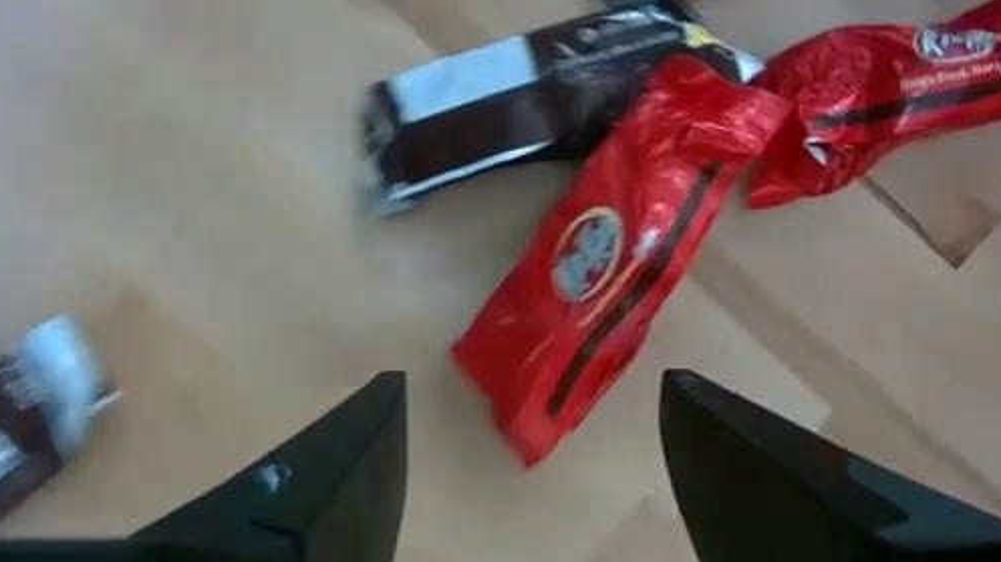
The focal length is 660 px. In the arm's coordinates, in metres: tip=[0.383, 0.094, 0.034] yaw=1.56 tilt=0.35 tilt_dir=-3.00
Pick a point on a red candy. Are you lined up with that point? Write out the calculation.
Red candy: pixel (548, 345)
Going straight down, the gripper lands at: (548, 382)
Gap right in the image ≈ 0.000 m
Gap up in the image ≈ 0.008 m
Image right, in the arm's axes = (cos(yaw), sin(yaw)) = (cos(1.56), sin(1.56)) = (0.011, 1.000)
Image up, in the arm's axes = (-sin(yaw), cos(yaw)) = (-1.000, 0.011)
Move = gap right × image right + gap up × image up = 0.000 × (0.011, 1.000) + 0.008 × (-1.000, 0.011) = (-0.008, 0.000) m
New position = tip + move = (0.383, 0.094) + (-0.008, 0.000) = (0.375, 0.094) m
Distance to move = √((-0.008)² + 0.000²) = 0.008 m
Lined up (within 0.02 m)? 0.008 < 0.02, so yes
